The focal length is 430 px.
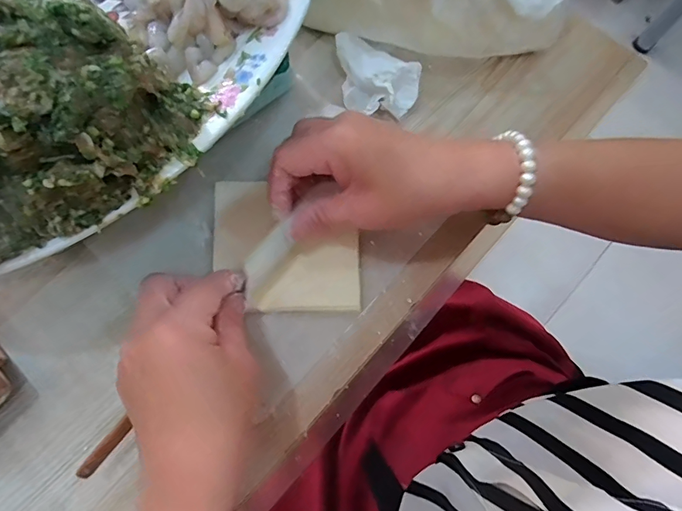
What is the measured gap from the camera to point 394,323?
298 millimetres

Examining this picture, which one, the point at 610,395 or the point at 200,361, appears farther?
the point at 610,395

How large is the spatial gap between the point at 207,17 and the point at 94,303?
7.80 inches

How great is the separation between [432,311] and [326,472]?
0.27 metres

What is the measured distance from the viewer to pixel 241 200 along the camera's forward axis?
12.00 inches

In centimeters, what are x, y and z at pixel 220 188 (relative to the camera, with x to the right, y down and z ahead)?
(-8.7, -4.8, 31.2)

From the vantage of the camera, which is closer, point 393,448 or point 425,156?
point 425,156

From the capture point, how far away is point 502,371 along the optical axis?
420 millimetres

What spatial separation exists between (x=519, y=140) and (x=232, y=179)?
0.20 meters

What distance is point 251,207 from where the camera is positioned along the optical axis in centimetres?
30.4

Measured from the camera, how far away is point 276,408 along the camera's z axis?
281 mm

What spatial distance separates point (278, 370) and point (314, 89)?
0.22m

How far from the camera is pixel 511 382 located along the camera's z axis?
15.64 inches

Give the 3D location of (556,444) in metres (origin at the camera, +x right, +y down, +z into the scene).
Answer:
(0.134, 0.117, 0.269)

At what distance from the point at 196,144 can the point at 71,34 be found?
65mm

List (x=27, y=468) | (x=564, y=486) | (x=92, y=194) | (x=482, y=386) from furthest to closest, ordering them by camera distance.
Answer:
(x=482, y=386)
(x=27, y=468)
(x=564, y=486)
(x=92, y=194)

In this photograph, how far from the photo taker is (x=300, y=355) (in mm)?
292

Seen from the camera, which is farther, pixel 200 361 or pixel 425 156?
pixel 425 156

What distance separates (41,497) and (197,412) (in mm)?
149

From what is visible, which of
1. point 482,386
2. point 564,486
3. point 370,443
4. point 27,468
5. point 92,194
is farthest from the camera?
point 370,443

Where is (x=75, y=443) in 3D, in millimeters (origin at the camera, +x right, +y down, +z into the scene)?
(-169, 120, 276)

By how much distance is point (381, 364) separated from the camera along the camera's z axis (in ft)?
0.97

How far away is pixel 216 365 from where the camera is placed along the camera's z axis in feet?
0.71
